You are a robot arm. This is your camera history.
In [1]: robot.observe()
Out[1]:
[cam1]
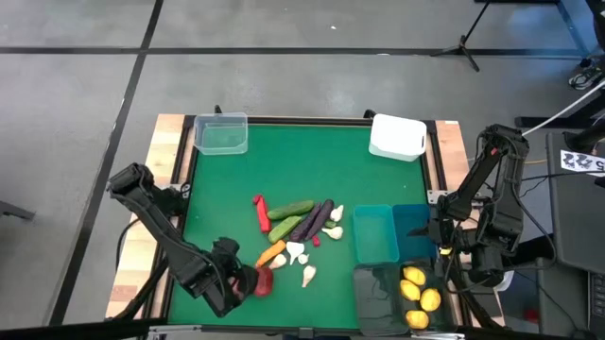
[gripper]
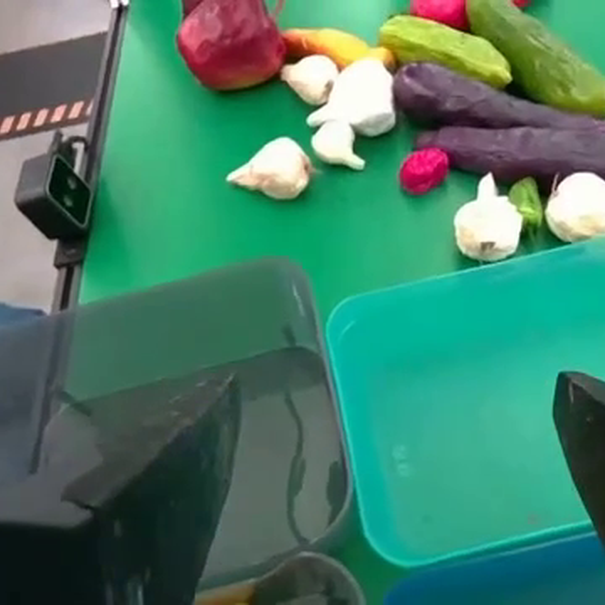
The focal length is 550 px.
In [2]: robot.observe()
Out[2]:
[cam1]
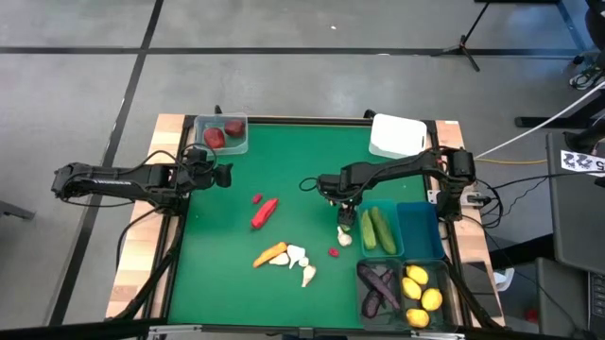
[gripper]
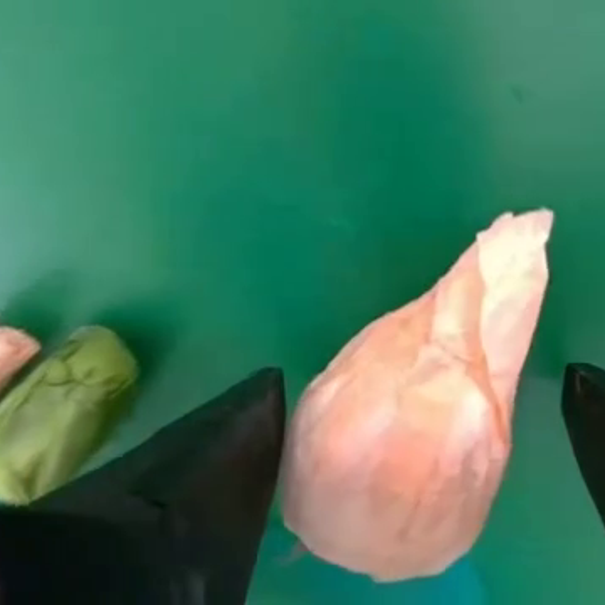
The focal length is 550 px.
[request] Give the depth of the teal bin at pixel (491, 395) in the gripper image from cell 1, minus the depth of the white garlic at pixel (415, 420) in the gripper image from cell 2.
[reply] 22.1 cm.
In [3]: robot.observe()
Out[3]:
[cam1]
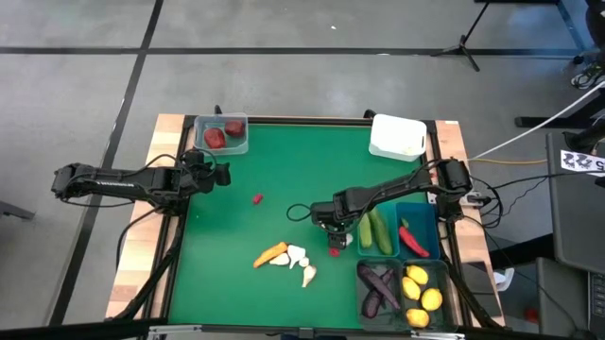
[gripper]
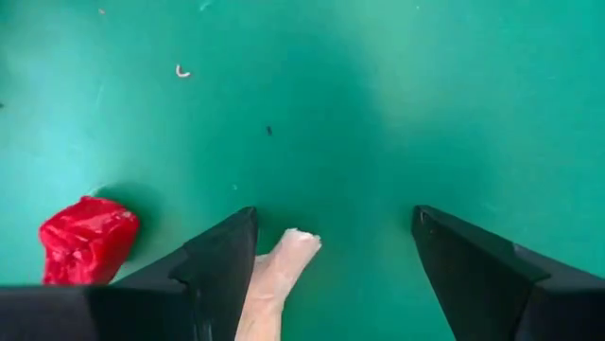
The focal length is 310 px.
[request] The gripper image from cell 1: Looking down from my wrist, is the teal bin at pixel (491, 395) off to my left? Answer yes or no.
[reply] No.
